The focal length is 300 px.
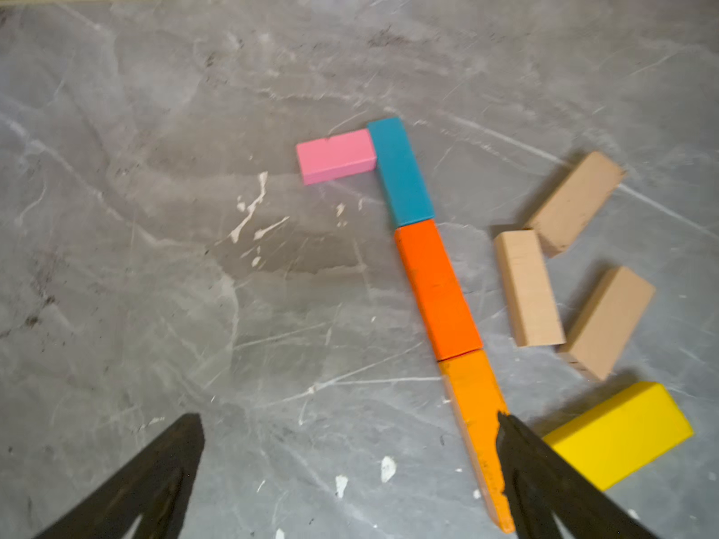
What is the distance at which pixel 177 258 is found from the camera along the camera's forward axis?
219 mm

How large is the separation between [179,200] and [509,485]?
0.260 m

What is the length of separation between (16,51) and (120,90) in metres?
0.121

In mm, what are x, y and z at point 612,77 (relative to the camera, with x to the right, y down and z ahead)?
(235, -168, 291)

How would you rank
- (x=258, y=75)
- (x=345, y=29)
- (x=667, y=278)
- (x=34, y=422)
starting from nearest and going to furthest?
(x=34, y=422) → (x=667, y=278) → (x=258, y=75) → (x=345, y=29)

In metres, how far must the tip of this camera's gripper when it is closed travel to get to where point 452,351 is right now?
0.120

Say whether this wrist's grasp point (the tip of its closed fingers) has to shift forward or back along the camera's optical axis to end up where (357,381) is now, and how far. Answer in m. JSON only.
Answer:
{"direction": "forward", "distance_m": 0.106}

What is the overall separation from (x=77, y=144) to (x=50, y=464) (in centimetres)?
22.8

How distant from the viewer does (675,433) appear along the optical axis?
192mm

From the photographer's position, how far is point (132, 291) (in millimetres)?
210

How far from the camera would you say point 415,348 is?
210 mm

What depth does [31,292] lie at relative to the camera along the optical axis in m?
0.205

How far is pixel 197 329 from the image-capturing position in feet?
0.674

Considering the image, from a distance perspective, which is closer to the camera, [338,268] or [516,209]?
[338,268]

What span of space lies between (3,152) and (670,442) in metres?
0.522

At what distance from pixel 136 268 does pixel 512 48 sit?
381mm

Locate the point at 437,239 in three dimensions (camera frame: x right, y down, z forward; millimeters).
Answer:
(55, -20, 219)

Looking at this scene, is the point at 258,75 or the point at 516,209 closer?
the point at 516,209

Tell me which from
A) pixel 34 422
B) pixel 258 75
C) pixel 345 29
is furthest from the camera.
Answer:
pixel 345 29

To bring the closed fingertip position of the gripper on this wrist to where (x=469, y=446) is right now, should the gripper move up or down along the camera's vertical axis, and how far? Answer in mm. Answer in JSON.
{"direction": "down", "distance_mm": 53}

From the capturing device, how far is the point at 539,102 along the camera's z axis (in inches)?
10.94

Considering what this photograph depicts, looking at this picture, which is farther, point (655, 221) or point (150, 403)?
point (655, 221)

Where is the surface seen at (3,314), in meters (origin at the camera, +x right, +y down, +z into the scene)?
(-0.253, 0.030, 0.200)

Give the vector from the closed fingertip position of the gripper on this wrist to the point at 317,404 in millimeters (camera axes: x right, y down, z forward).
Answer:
(-22, 34, 100)

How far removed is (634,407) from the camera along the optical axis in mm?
195

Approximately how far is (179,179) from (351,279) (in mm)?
162

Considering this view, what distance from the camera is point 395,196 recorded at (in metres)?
0.228
